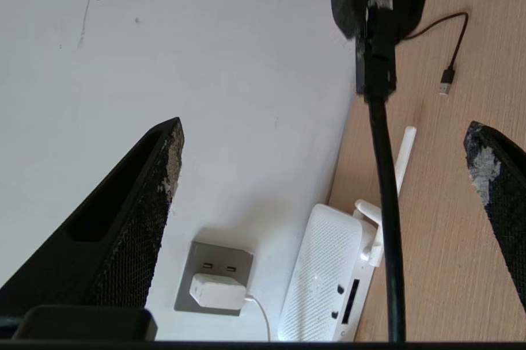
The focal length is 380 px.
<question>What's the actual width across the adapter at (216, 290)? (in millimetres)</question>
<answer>approximately 39 mm</answer>
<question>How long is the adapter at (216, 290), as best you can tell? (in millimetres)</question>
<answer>approximately 71 mm</answer>
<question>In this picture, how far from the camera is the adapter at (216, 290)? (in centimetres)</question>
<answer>approximately 46.1 cm</answer>
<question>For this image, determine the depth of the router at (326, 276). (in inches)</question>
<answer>approximately 19.0 in</answer>
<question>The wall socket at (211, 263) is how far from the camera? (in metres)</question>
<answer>approximately 0.495 m</answer>
